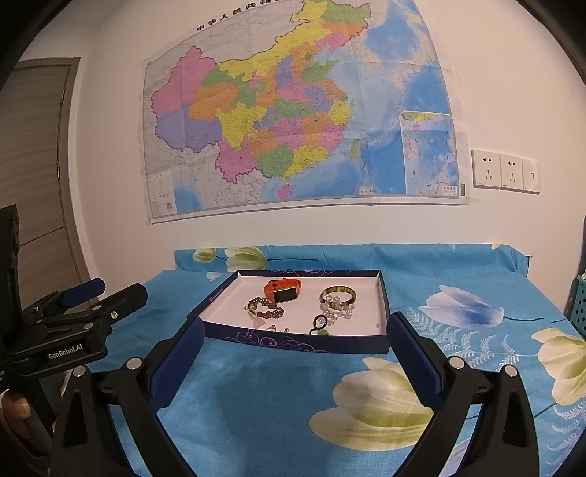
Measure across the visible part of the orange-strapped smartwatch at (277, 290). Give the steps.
True span ≈ 6.3 cm
Endpoints: (264, 292), (299, 288)
Span in the image = √((299 - 264)² + (292 - 288)²) = 35 px
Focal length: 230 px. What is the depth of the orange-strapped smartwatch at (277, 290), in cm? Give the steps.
Depth = focal length · true span / span in the image = 230 · 6.3 / 35 = 41.4 cm
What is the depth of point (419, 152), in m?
0.397
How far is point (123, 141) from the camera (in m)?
0.595
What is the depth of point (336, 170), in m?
0.463
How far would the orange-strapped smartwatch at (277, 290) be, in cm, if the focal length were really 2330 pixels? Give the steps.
Depth = focal length · true span / span in the image = 2330 · 6.3 / 35 = 419.4 cm
